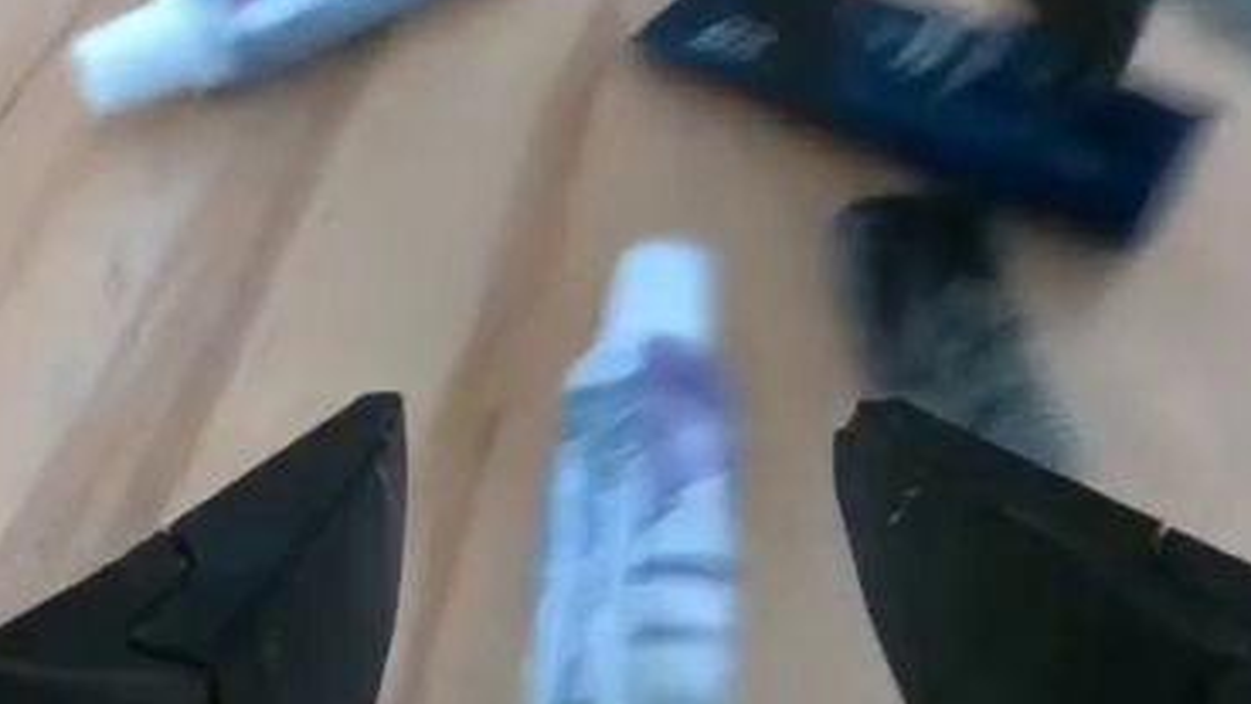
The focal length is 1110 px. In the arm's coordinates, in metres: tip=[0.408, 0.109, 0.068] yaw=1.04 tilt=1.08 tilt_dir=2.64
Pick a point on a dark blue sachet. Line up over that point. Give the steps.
Dark blue sachet: pixel (916, 90)
Spot straight below the gripper: (611, 607)
Error right in the image ~ 0.060 m
Error up in the image ~ 0.094 m
Image right, in the arm's axes = (cos(yaw), sin(yaw)) = (cos(1.04), sin(1.04)) = (0.506, 0.862)
Image up, in the arm's axes = (-sin(yaw), cos(yaw)) = (-0.862, 0.506)
Move = error right * image right + error up * image up = 0.060 * (0.506, 0.862) + 0.094 * (-0.862, 0.506) = (-0.051, 0.099) m
Goal = tip + move = (0.408, 0.109) + (-0.051, 0.099) = (0.357, 0.208) m
Distance to move = sqrt((-0.051)**2 + 0.099**2) = 0.111 m
Lined up before moving (within 0.02 m)? 0.111 >= 0.02, so no
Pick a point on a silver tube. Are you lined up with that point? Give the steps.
Silver tube: pixel (627, 518)
Spot straight below the gripper: (611, 607)
Error right in the image ~ 0.003 m
Error up in the image ~ 0.011 m
Image right, in the arm's axes = (cos(yaw), sin(yaw)) = (cos(1.04), sin(1.04)) = (0.506, 0.862)
Image up, in the arm's axes = (-sin(yaw), cos(yaw)) = (-0.862, 0.506)
Move = error right * image right + error up * image up = 0.003 * (0.506, 0.862) + 0.011 * (-0.862, 0.506) = (-0.008, 0.008) m
Goal = tip + move = (0.408, 0.109) + (-0.008, 0.008) = (0.400, 0.117) m
Distance to move = sqrt((-0.008)**2 + 0.008**2) = 0.011 m
Lined up (within 0.02 m)? 0.011 < 0.02, so yes
